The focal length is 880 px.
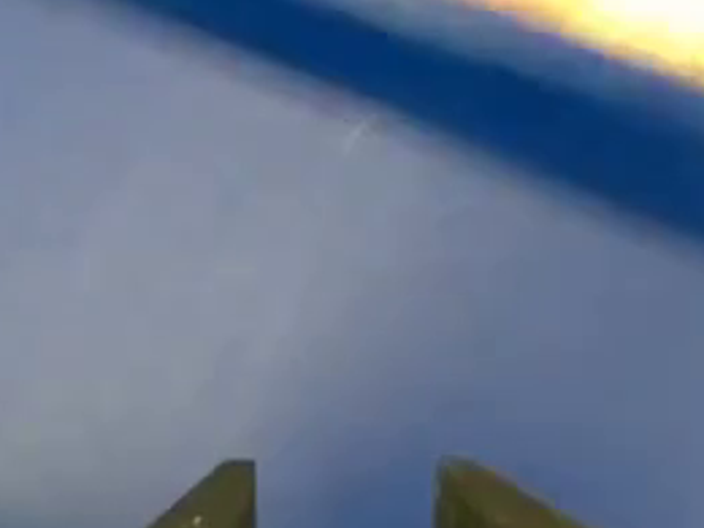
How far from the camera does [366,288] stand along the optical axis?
0.562ft

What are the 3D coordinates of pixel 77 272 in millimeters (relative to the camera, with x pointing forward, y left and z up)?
(173, 56, -2)

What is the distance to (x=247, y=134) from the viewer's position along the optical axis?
6.97 inches

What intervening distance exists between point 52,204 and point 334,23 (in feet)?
0.218

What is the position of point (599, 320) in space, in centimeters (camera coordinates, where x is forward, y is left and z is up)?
(17.0, -4.6, -1.1)

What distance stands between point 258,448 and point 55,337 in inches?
1.84

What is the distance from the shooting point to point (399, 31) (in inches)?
6.25

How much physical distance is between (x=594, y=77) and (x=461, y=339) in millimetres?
52

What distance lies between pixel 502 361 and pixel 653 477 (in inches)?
1.37

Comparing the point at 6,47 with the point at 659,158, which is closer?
the point at 659,158

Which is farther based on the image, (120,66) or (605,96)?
(120,66)

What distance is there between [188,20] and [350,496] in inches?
3.85

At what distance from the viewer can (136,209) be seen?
6.90 inches

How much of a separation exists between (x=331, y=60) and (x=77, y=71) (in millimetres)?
54

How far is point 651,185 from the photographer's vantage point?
163 mm

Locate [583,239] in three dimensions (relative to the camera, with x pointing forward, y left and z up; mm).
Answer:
(172, -43, 4)

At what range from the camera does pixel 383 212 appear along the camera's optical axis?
174 millimetres

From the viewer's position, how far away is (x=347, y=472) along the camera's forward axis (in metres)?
0.165

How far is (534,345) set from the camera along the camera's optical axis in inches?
6.66

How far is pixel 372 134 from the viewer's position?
0.576 feet

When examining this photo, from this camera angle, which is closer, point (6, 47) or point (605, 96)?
point (605, 96)
